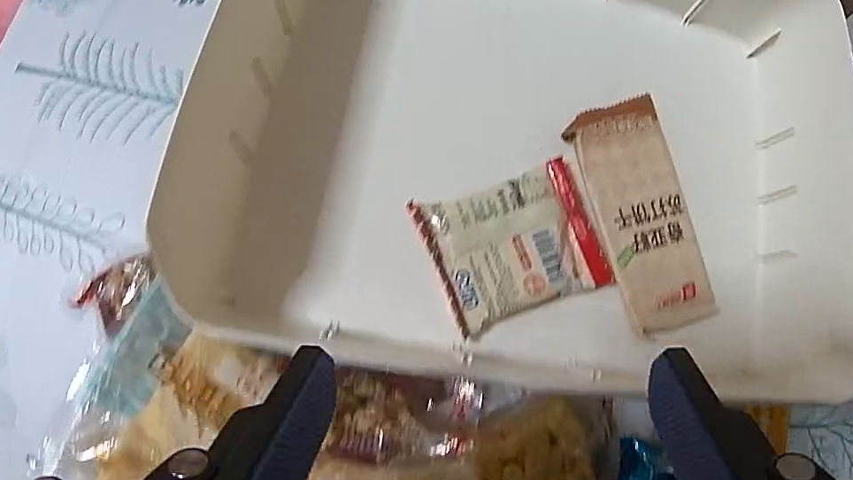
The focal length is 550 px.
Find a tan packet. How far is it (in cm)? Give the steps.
Position in the image: (649, 220)
Opposite edges: (604, 108), (677, 327)
Size in pixels = √((677 − 604)² + (327 − 108)²) = 231 px
Physical size ≈ 12.8 cm
Depth = focal length × physical size / size in pixels = 550 × 12.8 / 231 = 30.5 cm
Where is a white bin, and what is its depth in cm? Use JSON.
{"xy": [242, 114], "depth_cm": 23.7}
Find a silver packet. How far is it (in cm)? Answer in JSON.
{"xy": [503, 256], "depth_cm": 27.2}
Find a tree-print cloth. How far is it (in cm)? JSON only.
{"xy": [74, 79], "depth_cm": 25.1}
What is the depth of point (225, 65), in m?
0.21
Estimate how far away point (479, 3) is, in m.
0.31
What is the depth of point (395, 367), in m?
0.18
